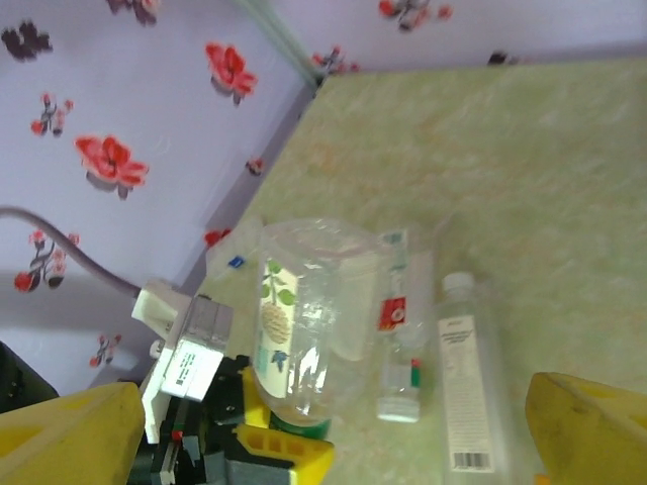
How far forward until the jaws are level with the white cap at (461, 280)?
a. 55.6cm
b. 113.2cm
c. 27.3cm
c
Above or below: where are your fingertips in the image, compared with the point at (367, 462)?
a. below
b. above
b
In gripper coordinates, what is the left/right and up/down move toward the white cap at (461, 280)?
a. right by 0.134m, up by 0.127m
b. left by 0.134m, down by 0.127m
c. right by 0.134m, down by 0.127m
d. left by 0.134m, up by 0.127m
c
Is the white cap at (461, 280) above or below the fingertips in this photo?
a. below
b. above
b
